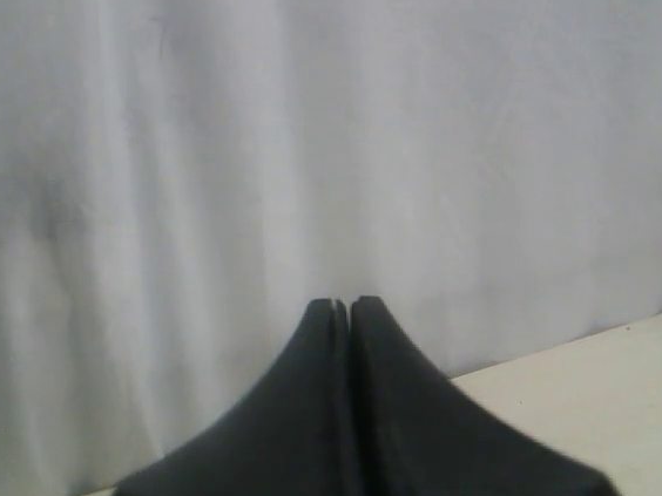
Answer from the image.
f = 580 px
Please compare pixel [150, 386] and pixel [491, 367] and say which is nearer to the camera.
A) pixel [491, 367] B) pixel [150, 386]
-> B
Which is nearest the camera out of pixel [508, 168] and pixel [52, 483]?
A) pixel [52, 483] B) pixel [508, 168]
-> A
Can you tell how far pixel [100, 163] is from the camera?
A) 27.2 centimetres B) 56.4 centimetres
-> B
